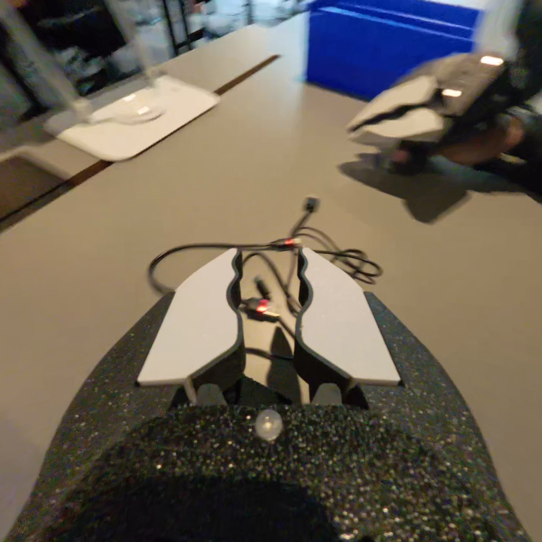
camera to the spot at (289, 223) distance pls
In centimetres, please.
26.8 cm.
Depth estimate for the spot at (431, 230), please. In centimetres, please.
27.5 cm.
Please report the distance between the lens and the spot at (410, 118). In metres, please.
0.258 m or so.
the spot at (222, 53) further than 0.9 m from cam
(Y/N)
N
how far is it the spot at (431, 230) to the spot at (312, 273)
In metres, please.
I get 0.249 m.
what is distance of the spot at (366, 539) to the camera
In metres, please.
Its depth is about 0.037 m.
